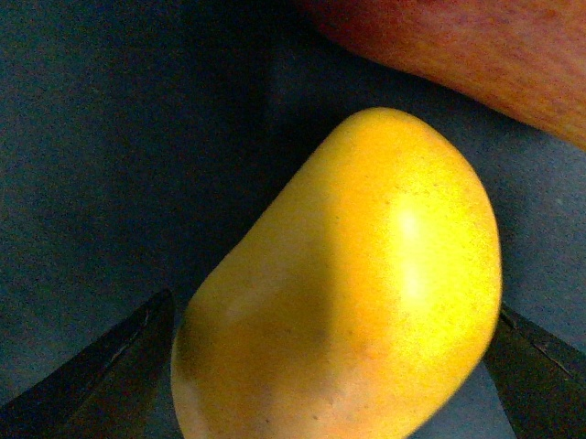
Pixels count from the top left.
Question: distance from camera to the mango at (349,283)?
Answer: The depth is 69 millimeters.

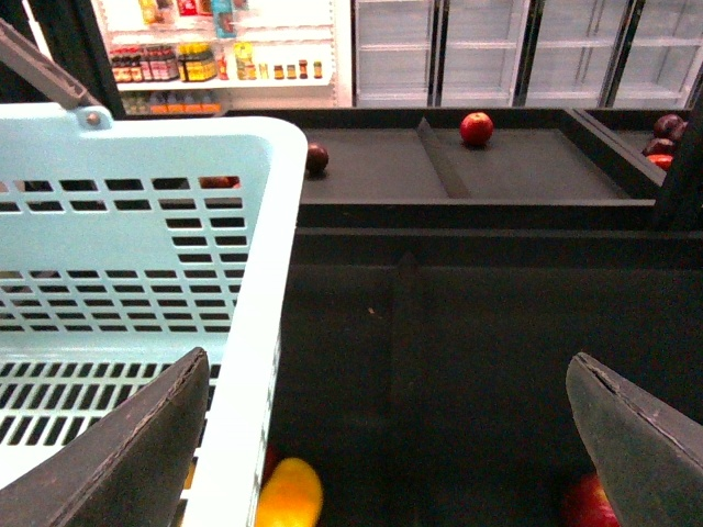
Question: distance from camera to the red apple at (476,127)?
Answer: The depth is 1279 millimeters.

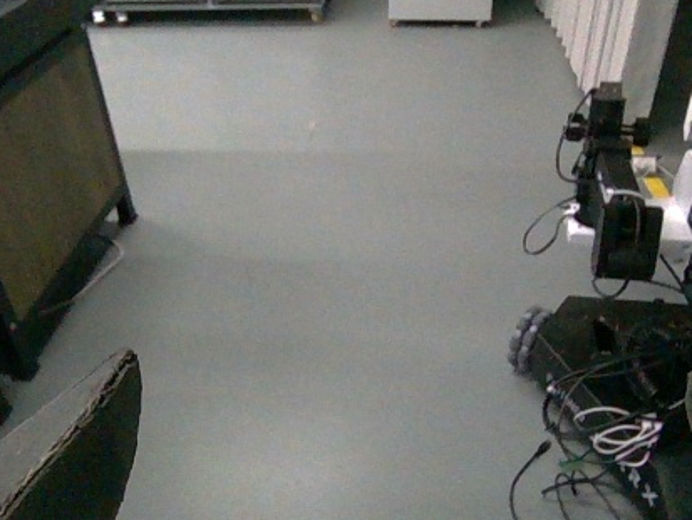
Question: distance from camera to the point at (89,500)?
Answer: The depth is 86 millimeters.

